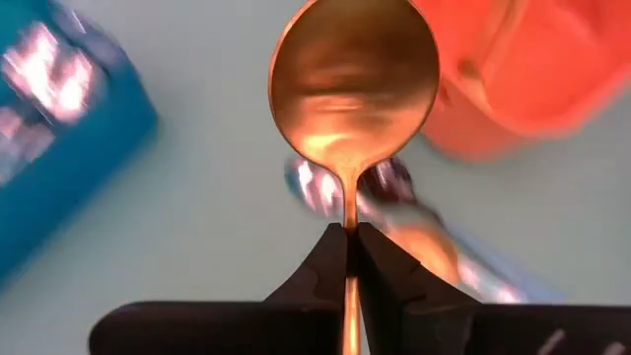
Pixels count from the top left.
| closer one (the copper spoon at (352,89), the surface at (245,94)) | the copper spoon at (352,89) |
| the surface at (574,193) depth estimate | 0.239 m |
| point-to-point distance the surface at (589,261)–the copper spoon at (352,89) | 0.231 m |
